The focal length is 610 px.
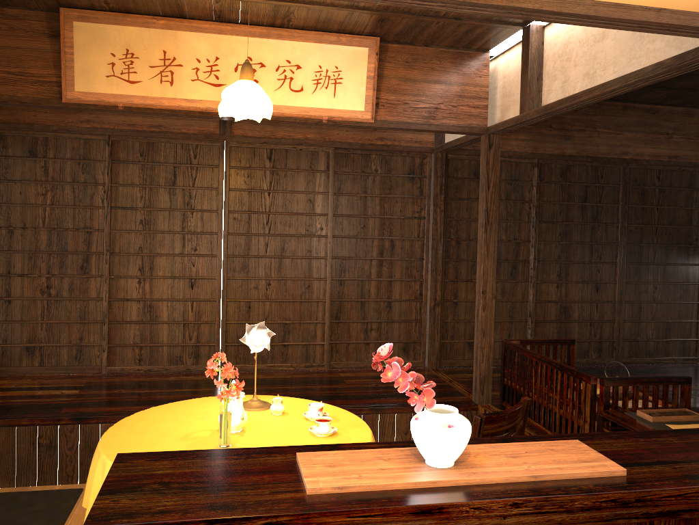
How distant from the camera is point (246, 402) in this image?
3.44 metres

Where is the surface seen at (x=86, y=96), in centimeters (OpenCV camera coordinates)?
(-169, -95, 388)

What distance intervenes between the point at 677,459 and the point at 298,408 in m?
1.97

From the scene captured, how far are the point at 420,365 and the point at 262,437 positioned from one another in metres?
2.96

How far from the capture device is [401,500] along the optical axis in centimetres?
166

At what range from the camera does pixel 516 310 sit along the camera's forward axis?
231 inches

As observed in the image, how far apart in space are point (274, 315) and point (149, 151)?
1.77 meters

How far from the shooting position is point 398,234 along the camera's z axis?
5.61 meters

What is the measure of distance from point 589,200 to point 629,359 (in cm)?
164

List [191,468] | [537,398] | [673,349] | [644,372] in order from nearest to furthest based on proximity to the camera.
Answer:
[191,468], [537,398], [644,372], [673,349]

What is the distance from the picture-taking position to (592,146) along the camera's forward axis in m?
5.91

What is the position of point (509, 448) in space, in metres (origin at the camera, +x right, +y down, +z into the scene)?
(0.54, 0.68, 2.04)

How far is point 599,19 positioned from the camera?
2060mm

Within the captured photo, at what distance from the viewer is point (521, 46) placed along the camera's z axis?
417 centimetres

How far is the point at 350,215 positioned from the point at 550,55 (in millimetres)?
2311

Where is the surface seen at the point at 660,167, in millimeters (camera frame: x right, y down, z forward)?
(3115, -778, 6061)

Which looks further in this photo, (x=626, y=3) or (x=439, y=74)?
(x=439, y=74)

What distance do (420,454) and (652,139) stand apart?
5239 millimetres

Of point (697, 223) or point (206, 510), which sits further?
point (697, 223)

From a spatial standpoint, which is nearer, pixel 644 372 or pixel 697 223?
pixel 644 372

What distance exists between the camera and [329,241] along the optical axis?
5419 mm

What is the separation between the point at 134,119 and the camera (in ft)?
16.6

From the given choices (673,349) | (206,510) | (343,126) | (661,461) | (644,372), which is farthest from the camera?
(673,349)
